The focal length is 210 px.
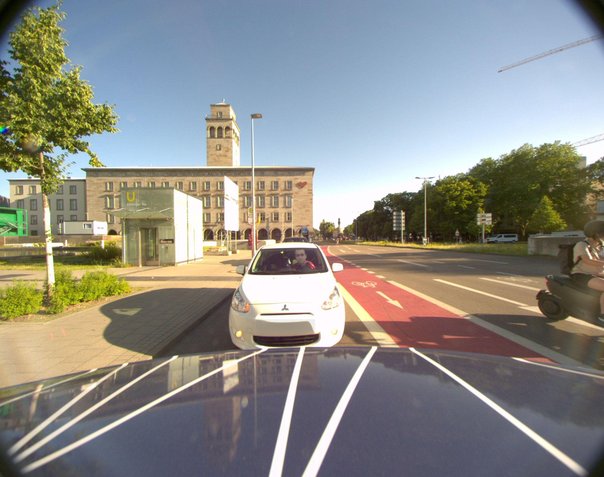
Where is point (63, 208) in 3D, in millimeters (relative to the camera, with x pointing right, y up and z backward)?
(-75645, 10261, -66817)

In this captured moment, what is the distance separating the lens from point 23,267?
1119cm

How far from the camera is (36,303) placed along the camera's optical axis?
4.29 meters

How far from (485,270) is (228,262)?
1389 centimetres

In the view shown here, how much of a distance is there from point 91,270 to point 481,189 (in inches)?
2646

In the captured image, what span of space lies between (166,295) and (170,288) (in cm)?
93

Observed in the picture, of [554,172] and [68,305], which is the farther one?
[554,172]

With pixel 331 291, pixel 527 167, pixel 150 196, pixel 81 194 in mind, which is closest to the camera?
pixel 331 291

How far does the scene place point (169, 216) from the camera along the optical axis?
1126cm

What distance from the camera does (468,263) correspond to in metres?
11.9

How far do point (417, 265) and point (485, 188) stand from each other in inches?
2142

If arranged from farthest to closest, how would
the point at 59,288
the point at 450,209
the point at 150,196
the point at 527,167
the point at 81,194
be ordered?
1. the point at 81,194
2. the point at 527,167
3. the point at 450,209
4. the point at 150,196
5. the point at 59,288

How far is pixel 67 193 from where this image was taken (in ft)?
191

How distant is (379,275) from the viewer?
9.08 m

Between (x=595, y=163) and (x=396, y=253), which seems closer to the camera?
(x=396, y=253)

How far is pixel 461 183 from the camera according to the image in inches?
2145

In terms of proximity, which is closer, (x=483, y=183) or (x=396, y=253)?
(x=396, y=253)

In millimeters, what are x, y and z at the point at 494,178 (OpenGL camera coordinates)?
(55705, 18146, -61798)

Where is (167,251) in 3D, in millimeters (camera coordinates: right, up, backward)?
(-7255, -575, -11316)

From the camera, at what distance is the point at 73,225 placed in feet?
145

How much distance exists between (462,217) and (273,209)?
46.3 metres

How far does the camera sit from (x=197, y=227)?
46.0 ft

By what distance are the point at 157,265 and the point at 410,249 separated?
2391 centimetres
